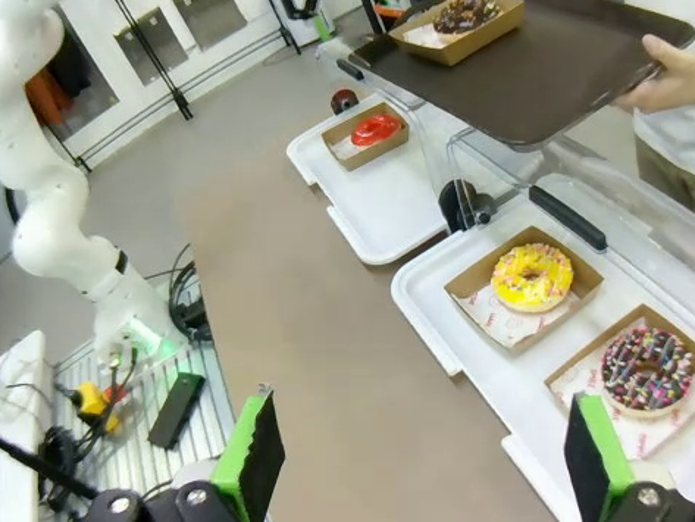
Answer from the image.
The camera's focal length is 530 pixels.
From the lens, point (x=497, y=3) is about 24.2 inches away.
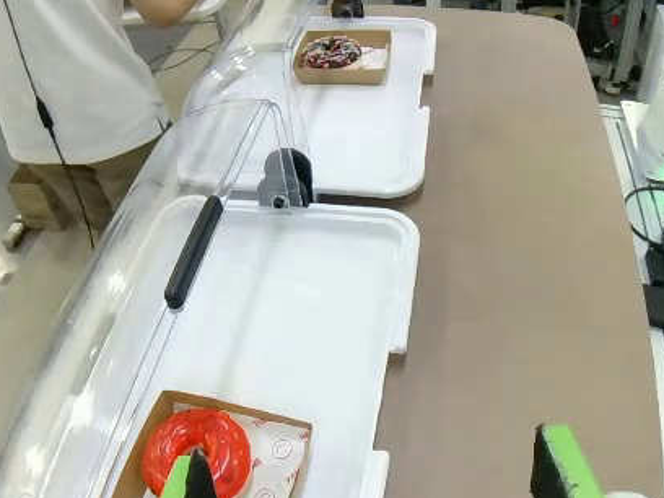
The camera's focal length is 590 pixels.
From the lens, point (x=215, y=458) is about 17.7 inches away.
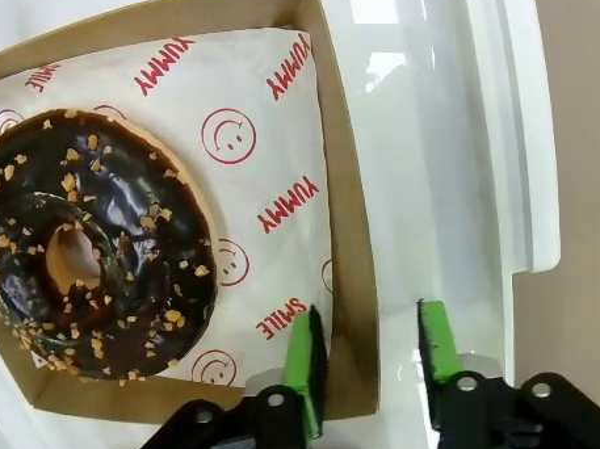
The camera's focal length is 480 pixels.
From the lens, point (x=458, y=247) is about 6.0 inches away.
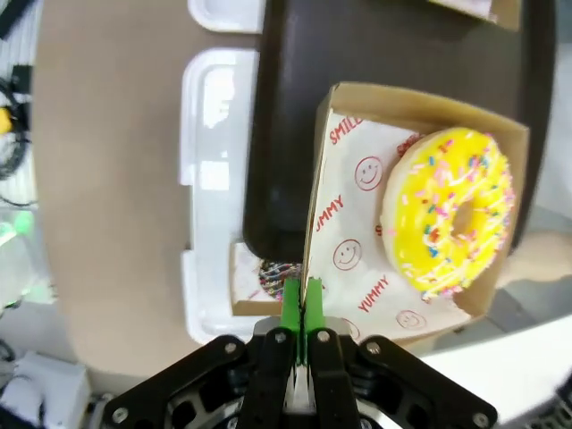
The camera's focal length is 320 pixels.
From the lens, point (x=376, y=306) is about 6.7 inches away.
